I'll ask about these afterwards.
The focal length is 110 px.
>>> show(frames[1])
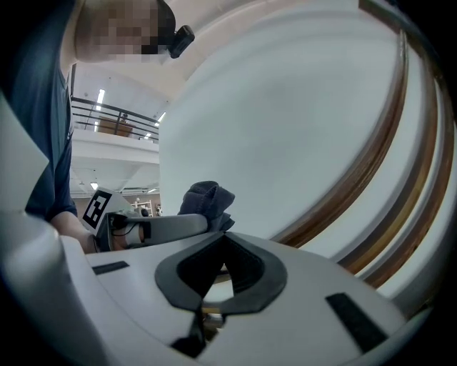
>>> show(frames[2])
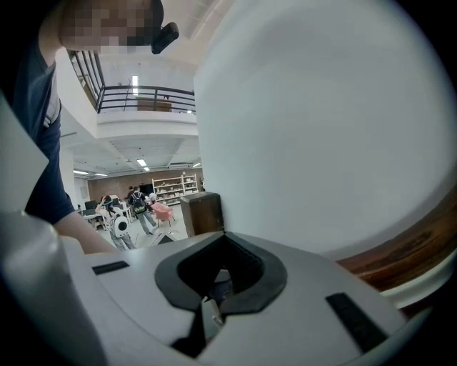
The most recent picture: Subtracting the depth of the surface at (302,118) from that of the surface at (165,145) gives 107.4 in.
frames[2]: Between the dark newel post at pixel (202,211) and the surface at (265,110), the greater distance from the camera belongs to the dark newel post at pixel (202,211).
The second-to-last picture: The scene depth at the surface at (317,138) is 10.5 in.
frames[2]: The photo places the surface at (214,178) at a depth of 19.9 in.
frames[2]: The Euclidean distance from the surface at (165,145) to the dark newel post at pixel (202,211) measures 129.9 in.
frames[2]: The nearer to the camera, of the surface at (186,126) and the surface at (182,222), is the surface at (186,126).
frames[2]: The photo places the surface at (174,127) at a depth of 81.2 in.
